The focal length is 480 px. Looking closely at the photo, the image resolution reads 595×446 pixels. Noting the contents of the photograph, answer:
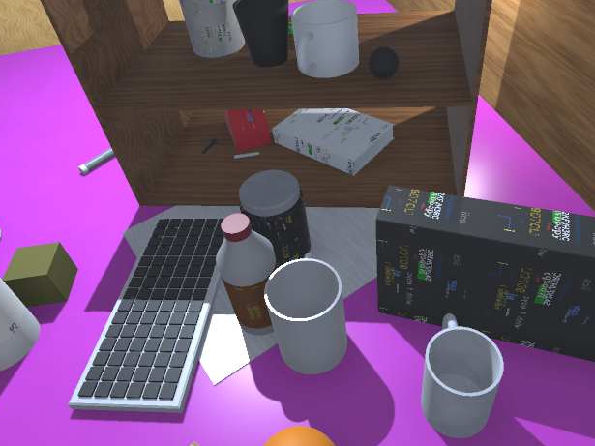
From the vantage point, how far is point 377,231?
0.507 metres

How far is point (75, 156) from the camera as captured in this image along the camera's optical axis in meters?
0.953

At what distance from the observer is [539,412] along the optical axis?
49.6cm

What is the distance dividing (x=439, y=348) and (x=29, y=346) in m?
0.507

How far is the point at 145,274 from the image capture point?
68.9 cm

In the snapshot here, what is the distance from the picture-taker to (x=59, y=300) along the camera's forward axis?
0.693 m

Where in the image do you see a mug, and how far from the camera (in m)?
(326, 40), 0.638 m

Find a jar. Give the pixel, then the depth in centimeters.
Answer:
[210, 12], 70.4 centimeters

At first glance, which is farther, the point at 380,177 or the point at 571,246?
the point at 380,177

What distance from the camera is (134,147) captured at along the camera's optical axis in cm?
79.2

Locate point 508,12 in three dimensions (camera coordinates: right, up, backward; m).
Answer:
(0.370, 0.370, -0.817)

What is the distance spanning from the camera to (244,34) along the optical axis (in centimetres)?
69.5

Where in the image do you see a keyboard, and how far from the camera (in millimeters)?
(157, 321), 626 millimeters

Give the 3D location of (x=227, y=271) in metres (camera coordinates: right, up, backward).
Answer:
(-0.075, -0.052, -0.534)

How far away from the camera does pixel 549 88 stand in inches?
29.82

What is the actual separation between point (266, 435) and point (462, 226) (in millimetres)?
300

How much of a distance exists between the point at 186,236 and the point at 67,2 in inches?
13.40

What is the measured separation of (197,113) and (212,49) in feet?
0.886

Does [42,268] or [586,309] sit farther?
[42,268]

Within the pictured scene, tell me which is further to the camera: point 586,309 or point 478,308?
point 478,308
